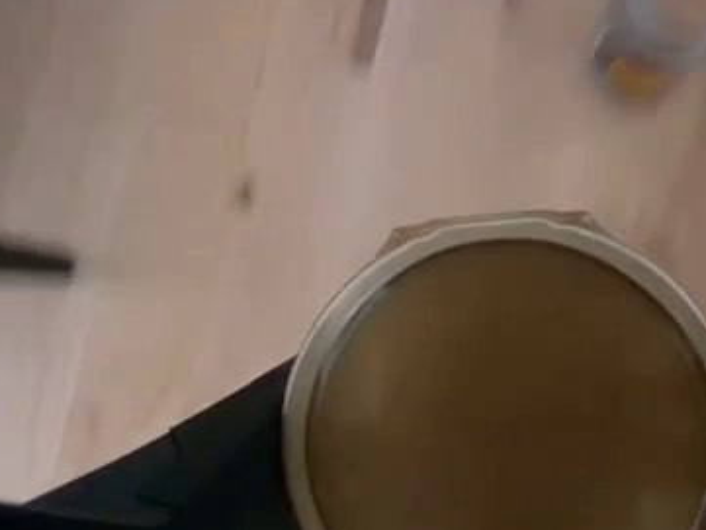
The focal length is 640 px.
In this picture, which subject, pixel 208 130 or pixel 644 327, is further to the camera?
pixel 208 130

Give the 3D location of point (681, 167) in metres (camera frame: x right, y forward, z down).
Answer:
(0.133, 0.241, -0.040)

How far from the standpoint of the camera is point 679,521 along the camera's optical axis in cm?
7.5

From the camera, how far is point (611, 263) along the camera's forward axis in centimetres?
7.7

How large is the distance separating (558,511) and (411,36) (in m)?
0.219

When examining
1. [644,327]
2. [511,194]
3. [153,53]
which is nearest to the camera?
[644,327]

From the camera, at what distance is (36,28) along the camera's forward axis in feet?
0.910

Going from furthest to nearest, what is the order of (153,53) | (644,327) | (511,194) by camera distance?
(153,53) → (511,194) → (644,327)

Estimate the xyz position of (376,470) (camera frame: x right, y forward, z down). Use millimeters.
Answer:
(3, 81, 26)

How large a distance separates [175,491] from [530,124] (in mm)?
221

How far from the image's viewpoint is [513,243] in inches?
3.14

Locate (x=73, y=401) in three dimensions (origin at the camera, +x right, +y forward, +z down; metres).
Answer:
(-0.108, 0.264, 0.054)

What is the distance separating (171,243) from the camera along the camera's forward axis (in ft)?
0.866

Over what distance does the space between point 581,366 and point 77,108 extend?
9.89 inches

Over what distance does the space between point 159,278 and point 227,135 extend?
63mm

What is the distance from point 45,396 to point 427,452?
22.7cm

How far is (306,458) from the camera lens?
0.271ft

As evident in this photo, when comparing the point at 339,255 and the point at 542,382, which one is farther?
the point at 339,255

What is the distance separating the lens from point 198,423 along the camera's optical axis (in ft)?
0.266

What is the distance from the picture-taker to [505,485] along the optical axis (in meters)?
0.079

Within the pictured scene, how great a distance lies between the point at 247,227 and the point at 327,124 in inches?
2.06

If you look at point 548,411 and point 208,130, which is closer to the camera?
point 548,411

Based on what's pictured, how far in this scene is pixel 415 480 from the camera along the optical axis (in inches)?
3.17
